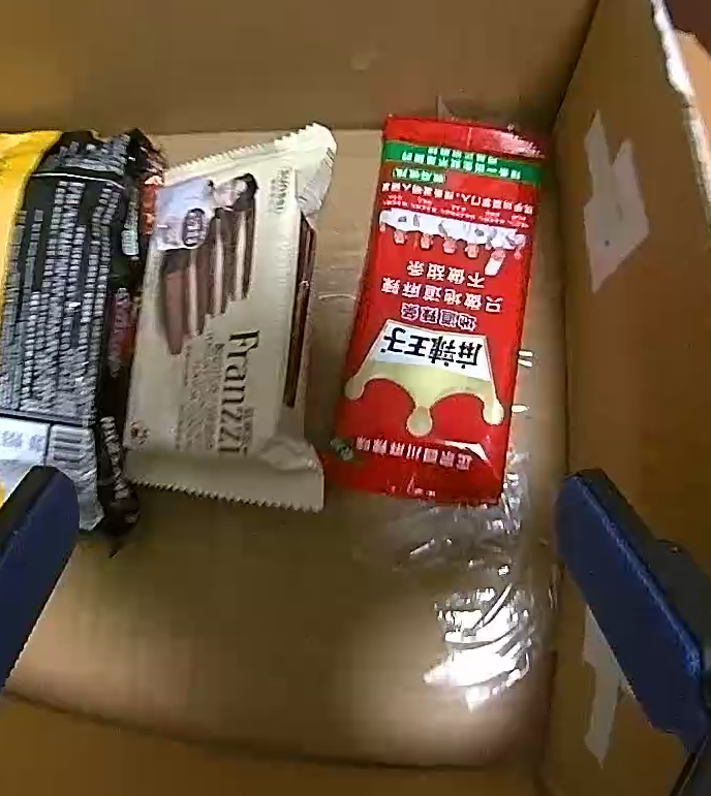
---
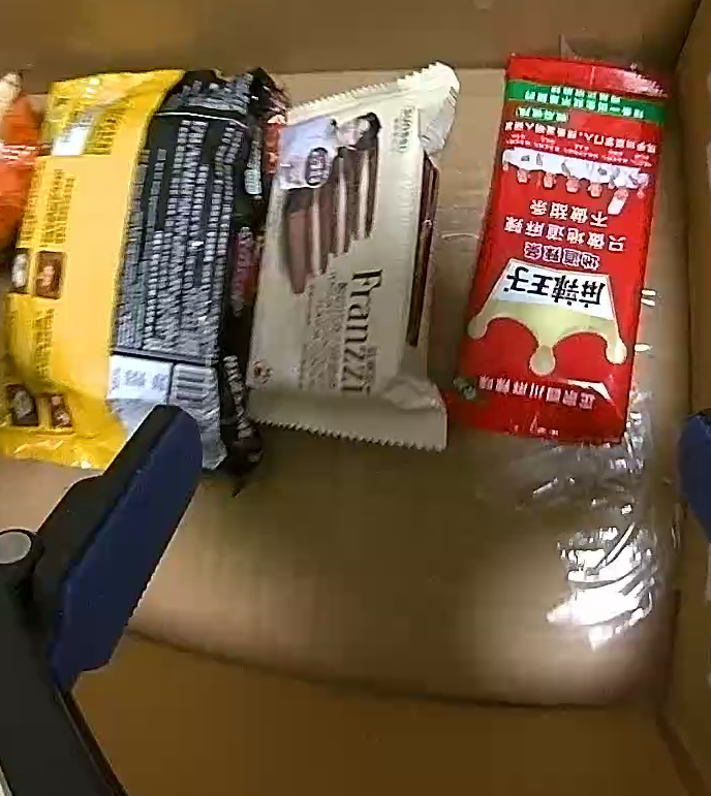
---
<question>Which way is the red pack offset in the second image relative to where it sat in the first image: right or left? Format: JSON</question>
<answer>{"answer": "right"}</answer>
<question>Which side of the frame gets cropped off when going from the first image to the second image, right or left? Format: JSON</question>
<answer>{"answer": "right"}</answer>
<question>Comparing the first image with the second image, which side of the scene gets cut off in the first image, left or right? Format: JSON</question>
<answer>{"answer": "left"}</answer>
